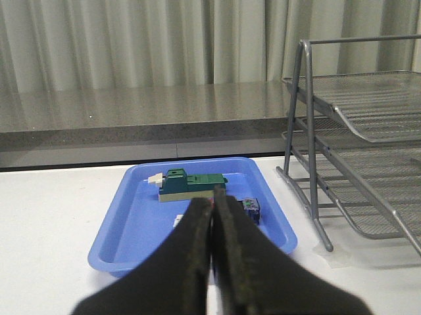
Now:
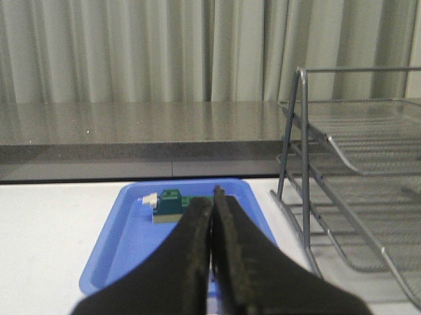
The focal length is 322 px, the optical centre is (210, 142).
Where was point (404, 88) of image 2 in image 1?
[410, 63]
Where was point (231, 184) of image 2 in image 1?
[236, 162]
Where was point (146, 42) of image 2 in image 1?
[146, 27]
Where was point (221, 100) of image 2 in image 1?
[224, 82]
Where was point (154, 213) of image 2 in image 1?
[160, 192]
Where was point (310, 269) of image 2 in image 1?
[319, 238]
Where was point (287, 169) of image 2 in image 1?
[293, 145]
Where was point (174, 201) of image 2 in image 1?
[180, 180]
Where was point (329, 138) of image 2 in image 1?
[335, 108]
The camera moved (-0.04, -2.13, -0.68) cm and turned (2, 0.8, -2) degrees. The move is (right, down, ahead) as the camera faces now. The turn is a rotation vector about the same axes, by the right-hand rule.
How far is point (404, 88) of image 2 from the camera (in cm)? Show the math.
Match in image 1: (410, 63)
Lens distortion: small
Corrected for the turn = (410, 63) rotated by (-2, -0.8, 2) degrees = (405, 82)
Parallax in y = 82 − 88 = -6 px, too small to triangulate
Estimated depth ≈ 133.2 cm
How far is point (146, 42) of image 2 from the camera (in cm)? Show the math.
Match in image 1: (146, 27)
Lens distortion: small
Corrected for the turn = (146, 27) rotated by (-2, -0.8, 2) degrees = (146, 37)
Parallax in y = 37 − 42 = -5 px, too small to triangulate
Estimated depth ≈ 127.4 cm
